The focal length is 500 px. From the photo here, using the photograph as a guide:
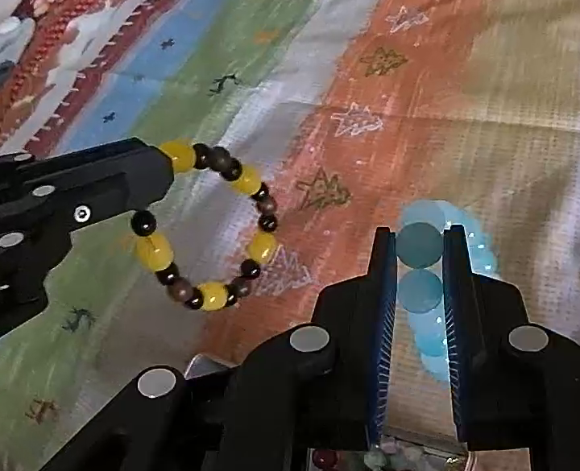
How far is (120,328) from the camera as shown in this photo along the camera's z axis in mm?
346

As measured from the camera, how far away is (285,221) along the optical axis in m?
0.350

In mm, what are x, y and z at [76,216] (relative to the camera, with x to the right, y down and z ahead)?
(-63, -3, 136)

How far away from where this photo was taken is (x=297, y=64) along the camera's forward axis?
1.429 feet

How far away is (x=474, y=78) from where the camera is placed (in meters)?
0.352

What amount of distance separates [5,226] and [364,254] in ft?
0.776

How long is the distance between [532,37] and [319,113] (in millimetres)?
192

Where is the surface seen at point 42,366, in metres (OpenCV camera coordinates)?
(-0.202, 0.112, 0.353)

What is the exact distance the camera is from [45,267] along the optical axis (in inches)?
4.59

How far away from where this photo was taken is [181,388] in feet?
0.253

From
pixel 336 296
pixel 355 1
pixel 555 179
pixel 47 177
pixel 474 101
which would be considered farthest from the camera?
pixel 355 1

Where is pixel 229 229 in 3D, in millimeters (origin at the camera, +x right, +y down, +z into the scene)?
(-44, -4, 360)

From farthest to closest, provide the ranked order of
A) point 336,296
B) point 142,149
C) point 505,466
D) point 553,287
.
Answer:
1. point 553,287
2. point 505,466
3. point 142,149
4. point 336,296

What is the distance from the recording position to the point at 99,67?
56.7 centimetres

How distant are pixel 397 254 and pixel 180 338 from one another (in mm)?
239

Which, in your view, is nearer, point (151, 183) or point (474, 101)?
point (151, 183)

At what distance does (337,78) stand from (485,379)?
0.371 metres

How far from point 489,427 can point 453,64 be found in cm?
36.0

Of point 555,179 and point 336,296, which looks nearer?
point 336,296

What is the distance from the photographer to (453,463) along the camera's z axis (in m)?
0.225

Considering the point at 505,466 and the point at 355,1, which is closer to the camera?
the point at 505,466

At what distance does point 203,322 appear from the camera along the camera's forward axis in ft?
1.076

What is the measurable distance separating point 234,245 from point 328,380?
276 mm
